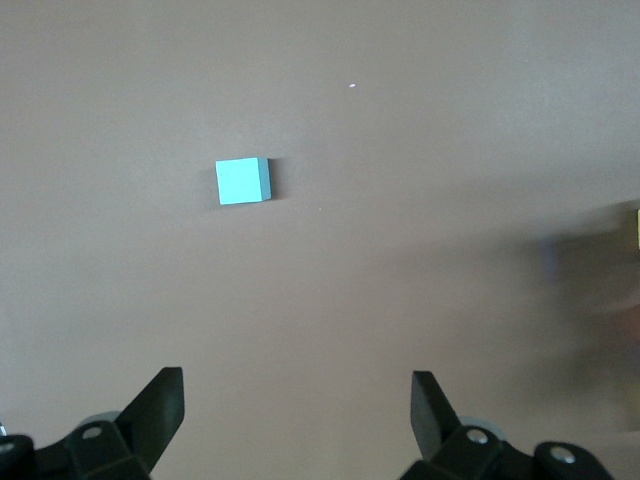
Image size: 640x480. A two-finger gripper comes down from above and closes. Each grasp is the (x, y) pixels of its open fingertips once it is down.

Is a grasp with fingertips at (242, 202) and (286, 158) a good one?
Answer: No

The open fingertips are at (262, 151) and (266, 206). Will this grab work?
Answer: Yes

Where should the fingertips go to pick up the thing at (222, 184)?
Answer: [[248, 152], [255, 208]]

